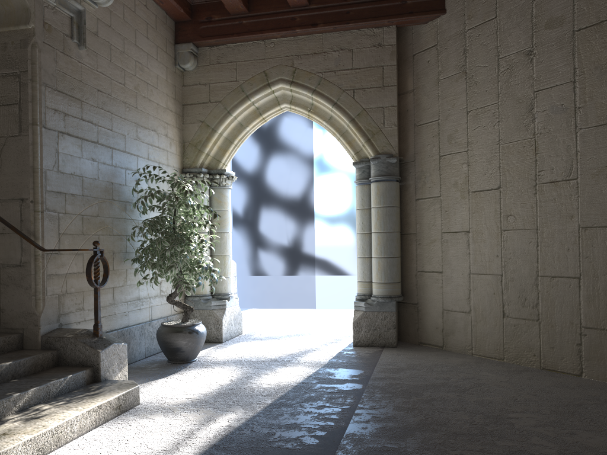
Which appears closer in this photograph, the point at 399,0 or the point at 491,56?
the point at 491,56

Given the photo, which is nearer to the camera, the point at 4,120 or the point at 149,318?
the point at 4,120

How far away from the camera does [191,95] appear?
525cm

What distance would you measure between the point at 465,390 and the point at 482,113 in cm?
225

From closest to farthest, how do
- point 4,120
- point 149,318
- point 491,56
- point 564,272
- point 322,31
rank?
point 4,120
point 564,272
point 491,56
point 149,318
point 322,31

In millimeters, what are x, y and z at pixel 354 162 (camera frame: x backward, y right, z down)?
(-5109, 499, -875)

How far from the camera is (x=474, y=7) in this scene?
4.30 metres

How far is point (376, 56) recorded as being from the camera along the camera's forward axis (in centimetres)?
483

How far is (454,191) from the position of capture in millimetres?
4503

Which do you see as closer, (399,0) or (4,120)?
(4,120)

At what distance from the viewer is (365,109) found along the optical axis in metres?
4.86

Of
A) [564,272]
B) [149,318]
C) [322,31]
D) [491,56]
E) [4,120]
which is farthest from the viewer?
[322,31]

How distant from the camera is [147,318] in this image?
456cm

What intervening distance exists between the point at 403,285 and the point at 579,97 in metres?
2.22

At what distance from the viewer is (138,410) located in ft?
9.80

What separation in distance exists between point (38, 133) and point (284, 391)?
7.39 feet

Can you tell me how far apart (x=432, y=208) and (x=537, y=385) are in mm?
1868

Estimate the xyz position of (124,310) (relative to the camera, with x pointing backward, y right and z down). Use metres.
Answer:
(-4.21, -1.44, 0.47)

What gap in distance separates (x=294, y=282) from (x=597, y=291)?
8132 millimetres

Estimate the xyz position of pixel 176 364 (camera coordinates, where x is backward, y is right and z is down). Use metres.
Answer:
(-4.21, -1.02, 0.90)

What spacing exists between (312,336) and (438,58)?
2.93 metres

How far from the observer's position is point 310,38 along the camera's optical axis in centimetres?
497

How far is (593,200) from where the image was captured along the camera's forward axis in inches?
138
